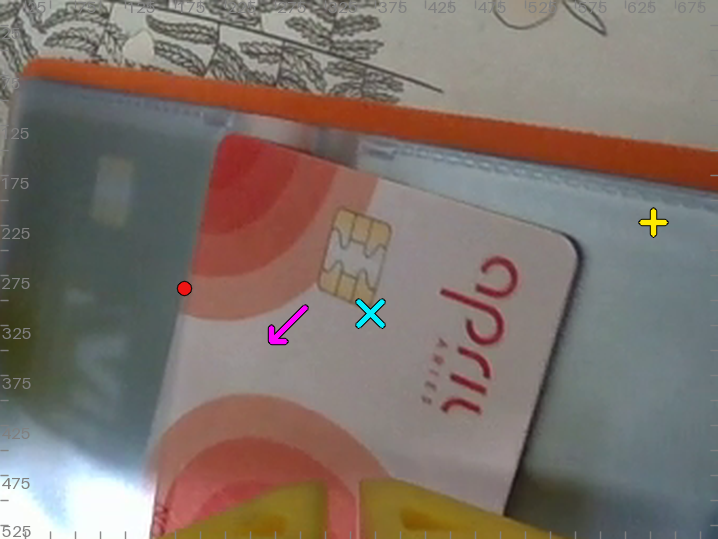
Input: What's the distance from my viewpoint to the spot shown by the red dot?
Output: Roughly 13.2 cm.
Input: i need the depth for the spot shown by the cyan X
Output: It's about 11.5 cm away.
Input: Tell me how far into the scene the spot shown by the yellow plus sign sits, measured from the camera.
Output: 10.0 cm.
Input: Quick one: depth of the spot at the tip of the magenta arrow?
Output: That's 12.4 cm.
